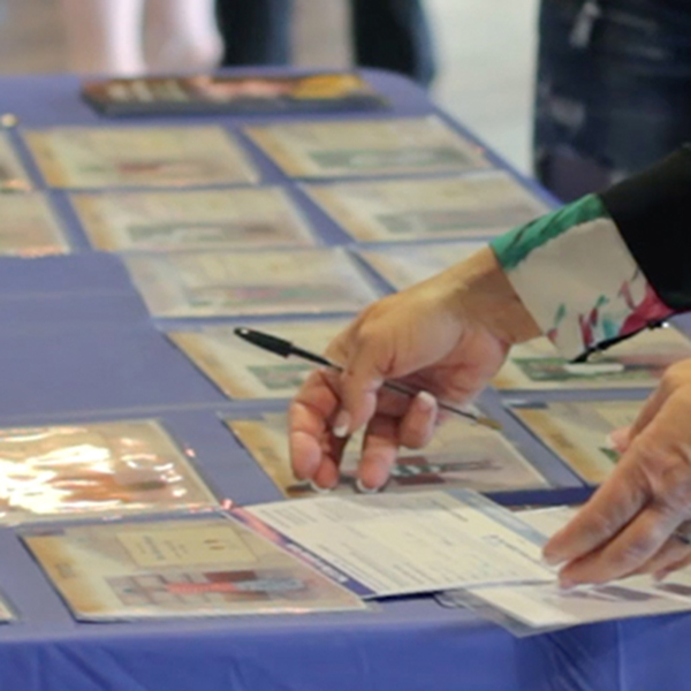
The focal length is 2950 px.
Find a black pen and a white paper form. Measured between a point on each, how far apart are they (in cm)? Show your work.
Black pen: at (327, 363), depth ≈ 162.6 cm
White paper form: at (408, 539), depth ≈ 147.7 cm
Gap in the image plane ≈ 9.7 cm
Depth gap = 162.6 - 147.7 = 14.9 cm
Distance = √(gap in the image plane² + depth gap²) = √(9.7² + 14.9²) = 17.8 cm
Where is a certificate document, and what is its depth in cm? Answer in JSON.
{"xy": [180, 572], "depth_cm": 143.3}
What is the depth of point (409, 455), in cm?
161.6
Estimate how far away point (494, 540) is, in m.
1.48
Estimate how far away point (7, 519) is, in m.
1.50
